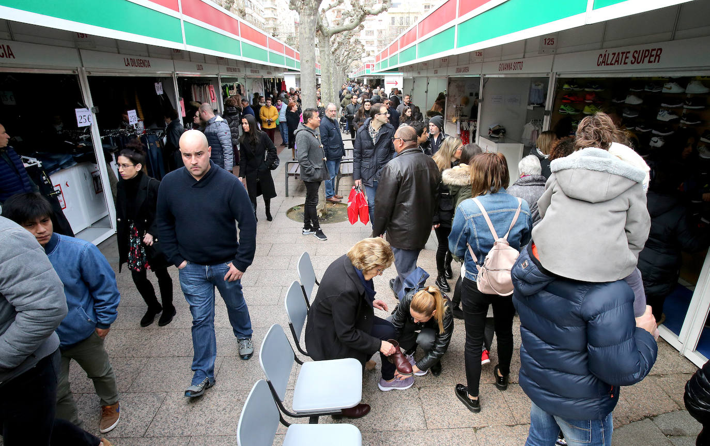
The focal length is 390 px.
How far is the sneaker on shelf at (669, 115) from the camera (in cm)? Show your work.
Edge pixels: (658, 111), (678, 119)
Physical size parallel to the image plane ≈ 27.2 cm
Apparent size = √((678 − 658)² + (119 − 111)²) = 22 px
Distance from the camera = focal length × physical size ÷ apparent size = 390 × 27.2 ÷ 22 = 482.2 cm
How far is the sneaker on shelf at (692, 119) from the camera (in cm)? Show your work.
Edge pixels: (679, 120), (702, 120)
Physical size parallel to the image plane ≈ 27.5 cm
Apparent size = 702 − 679 = 23 px
Distance from the camera = focal length × physical size ÷ apparent size = 390 × 27.5 ÷ 23 = 466.3 cm
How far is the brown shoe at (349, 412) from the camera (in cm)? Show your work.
Edge pixels: (333, 418), (370, 406)
Physical size parallel to the image plane ≈ 27.0 cm
Apparent size = √((370 − 333)² + (418 − 406)²) = 39 px
Distance from the camera = focal length × physical size ÷ apparent size = 390 × 27.0 ÷ 39 = 270.0 cm
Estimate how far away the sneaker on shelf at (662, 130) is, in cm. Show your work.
Edge pixels: (652, 129), (674, 131)
Physical size parallel to the image plane ≈ 29.3 cm
Apparent size = √((674 − 652)² + (131 − 129)²) = 22 px
Distance from the camera = focal length × physical size ÷ apparent size = 390 × 29.3 ÷ 22 = 519.4 cm
